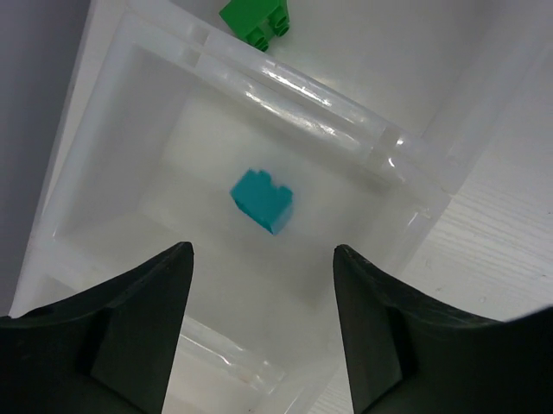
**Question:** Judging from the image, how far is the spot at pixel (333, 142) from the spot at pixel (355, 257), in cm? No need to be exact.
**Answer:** 5 centimeters

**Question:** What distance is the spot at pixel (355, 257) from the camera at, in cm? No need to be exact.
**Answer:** 12 centimeters

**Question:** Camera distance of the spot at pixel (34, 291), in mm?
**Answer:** 174 millimeters

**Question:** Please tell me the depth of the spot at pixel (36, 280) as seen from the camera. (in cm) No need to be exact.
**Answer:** 17 centimeters

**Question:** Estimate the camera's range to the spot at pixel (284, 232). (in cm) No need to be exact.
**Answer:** 23 centimeters

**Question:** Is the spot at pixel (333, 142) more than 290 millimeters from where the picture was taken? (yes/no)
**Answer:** no

